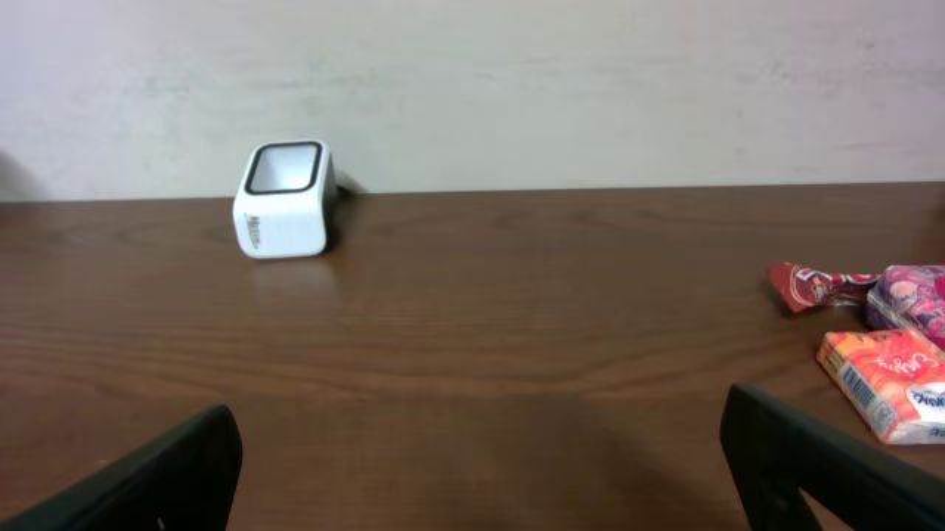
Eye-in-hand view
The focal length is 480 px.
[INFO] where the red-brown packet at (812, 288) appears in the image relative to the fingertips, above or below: above
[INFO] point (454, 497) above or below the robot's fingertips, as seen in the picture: below
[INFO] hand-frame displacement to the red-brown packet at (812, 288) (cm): right by 25.7, down by 9.3 and forward by 24.6
